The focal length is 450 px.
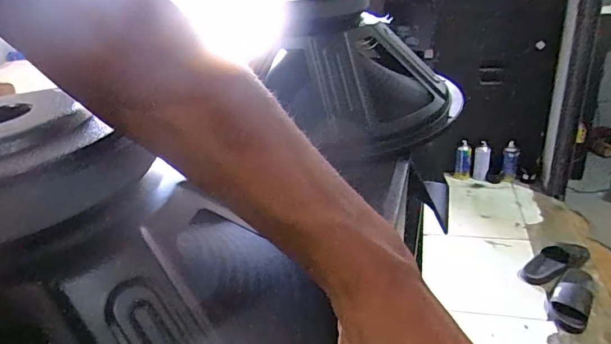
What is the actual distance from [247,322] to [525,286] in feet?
4.559

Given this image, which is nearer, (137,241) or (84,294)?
(84,294)

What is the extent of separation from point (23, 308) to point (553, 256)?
5.244 feet

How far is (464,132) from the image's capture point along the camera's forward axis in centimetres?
197.2

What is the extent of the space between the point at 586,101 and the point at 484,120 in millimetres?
392

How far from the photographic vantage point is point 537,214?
1.714 metres

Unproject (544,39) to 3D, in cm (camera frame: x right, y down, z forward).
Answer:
(95.6, -53.2, 178.4)

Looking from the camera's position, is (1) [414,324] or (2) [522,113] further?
(2) [522,113]

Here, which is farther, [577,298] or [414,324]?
[577,298]

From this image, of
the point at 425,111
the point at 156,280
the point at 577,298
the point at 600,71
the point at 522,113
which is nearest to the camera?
the point at 156,280

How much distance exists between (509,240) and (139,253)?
1608mm

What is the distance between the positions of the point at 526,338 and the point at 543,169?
2.948 feet

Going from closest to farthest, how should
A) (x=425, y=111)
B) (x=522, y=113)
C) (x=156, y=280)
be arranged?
(x=156, y=280) → (x=425, y=111) → (x=522, y=113)

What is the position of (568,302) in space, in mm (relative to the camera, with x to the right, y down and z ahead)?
(772, 383, 1308)

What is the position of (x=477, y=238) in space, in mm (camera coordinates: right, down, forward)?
(636, 244, 1647)

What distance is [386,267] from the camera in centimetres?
21.2

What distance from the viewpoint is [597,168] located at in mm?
1932

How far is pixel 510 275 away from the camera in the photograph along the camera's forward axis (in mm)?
1456

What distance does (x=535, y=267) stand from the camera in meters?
1.450

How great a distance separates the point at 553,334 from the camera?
1.239 m

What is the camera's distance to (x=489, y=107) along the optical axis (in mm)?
1932

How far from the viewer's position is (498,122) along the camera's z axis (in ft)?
6.303

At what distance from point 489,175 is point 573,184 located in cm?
34.2
